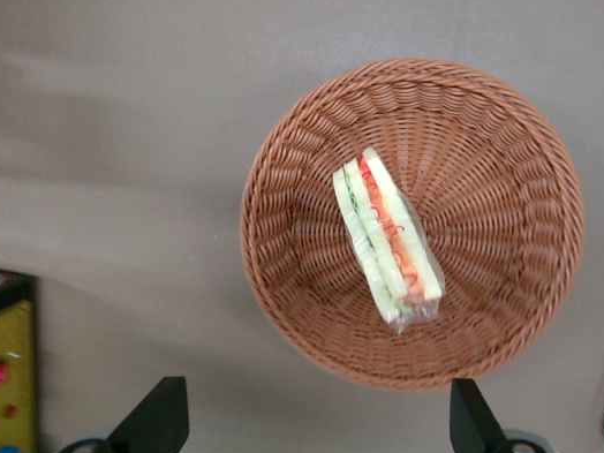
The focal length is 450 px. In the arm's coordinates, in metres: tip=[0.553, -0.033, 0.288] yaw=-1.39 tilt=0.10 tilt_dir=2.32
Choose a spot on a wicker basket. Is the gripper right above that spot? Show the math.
Wicker basket: pixel (476, 159)
Spot straight below the gripper: (359, 255)
Offset right in the image ≈ 0.102 m
Offset up in the image ≈ 0.069 m
Image right, in the arm's axes = (cos(yaw), sin(yaw)) = (cos(-1.39), sin(-1.39)) = (0.180, -0.984)
Image up, in the arm's axes = (-sin(yaw), cos(yaw)) = (0.984, 0.180)
Move = offset right × image right + offset up × image up = 0.102 × (0.180, -0.984) + 0.069 × (0.984, 0.180) = (0.086, -0.088) m
Target = tip + move = (0.553, -0.033) + (0.086, -0.088) = (0.639, -0.121) m
Distance to move = √(0.086² + (-0.088)²) = 0.123 m
Lined up (within 0.02 m)? 0.123 ≥ 0.02, so no
